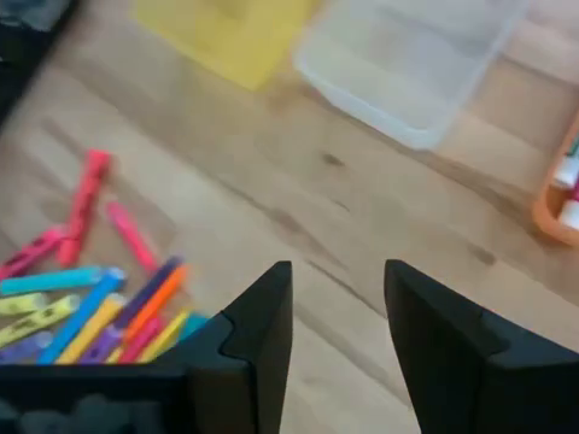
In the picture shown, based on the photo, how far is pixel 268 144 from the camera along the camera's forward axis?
365 millimetres

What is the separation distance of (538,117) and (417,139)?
0.301 feet

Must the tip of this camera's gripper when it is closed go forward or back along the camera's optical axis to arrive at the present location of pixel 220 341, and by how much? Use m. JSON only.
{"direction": "back", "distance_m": 0.043}

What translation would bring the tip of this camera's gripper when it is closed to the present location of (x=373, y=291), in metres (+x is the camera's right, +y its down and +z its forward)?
(0.051, 0.041, 0.205)

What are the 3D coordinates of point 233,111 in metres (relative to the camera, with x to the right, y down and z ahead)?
(-0.054, -0.102, 0.383)

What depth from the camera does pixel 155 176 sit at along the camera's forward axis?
0.40 m

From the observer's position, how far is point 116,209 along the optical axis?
0.40m

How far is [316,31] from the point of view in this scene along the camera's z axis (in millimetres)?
368

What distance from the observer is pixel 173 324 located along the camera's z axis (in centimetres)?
35.9

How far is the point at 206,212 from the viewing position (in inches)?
14.72

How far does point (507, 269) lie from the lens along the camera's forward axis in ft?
0.93

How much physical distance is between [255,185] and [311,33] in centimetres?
15.4

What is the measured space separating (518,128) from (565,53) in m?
0.07

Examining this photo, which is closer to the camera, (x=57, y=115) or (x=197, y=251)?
(x=197, y=251)

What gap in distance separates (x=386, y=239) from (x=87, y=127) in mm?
344

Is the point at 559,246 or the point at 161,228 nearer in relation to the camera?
the point at 559,246

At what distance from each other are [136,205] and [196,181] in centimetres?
6.9

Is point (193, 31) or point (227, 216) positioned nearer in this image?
point (227, 216)

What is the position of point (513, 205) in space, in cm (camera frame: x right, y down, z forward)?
(17.0, -0.9, 29.0)

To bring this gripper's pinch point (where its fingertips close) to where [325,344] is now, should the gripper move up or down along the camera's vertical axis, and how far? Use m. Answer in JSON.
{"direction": "down", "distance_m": 0.085}

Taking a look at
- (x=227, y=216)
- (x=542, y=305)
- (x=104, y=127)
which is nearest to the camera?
(x=542, y=305)

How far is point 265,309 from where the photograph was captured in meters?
0.08

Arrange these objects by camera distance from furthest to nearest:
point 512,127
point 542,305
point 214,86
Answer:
point 214,86 → point 512,127 → point 542,305

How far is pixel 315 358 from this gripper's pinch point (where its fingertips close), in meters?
0.23

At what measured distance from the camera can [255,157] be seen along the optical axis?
0.37 meters

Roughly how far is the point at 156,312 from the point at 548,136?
0.36 metres

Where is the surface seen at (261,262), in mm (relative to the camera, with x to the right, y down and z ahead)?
(-24, 40, 348)
